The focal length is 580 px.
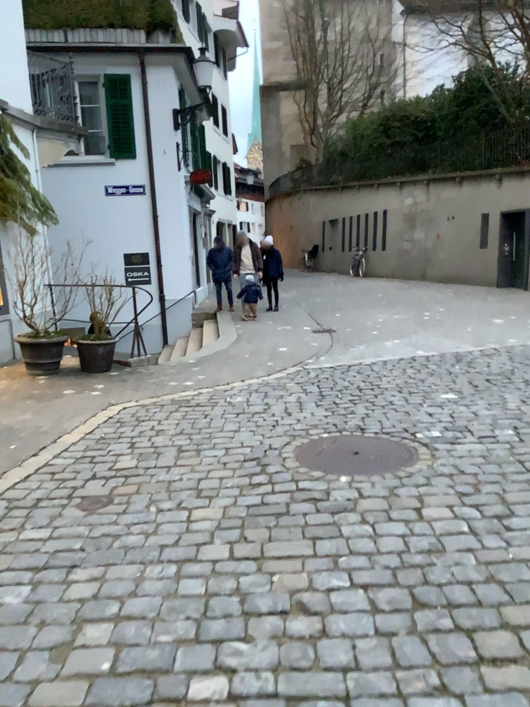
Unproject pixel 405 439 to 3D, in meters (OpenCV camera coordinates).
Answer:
(0.94, 0.62, 3.85)

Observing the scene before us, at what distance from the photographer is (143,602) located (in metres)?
2.17

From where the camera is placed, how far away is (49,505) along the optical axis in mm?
3076

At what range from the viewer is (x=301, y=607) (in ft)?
6.85

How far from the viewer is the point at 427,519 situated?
269 centimetres

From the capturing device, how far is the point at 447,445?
3686mm

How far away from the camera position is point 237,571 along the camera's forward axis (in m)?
2.34

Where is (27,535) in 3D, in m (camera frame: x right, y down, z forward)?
(-1.11, 0.89, 2.74)

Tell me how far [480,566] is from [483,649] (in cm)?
48

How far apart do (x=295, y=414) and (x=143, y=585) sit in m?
2.47

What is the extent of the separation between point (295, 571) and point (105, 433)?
242cm

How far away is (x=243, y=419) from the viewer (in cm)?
454

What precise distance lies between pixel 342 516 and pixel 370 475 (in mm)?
538

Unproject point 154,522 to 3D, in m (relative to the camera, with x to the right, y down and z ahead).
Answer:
(-0.53, 0.85, 2.82)

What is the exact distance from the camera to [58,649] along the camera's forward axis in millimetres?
1937

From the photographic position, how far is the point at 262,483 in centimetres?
324

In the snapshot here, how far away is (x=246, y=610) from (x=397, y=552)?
71cm
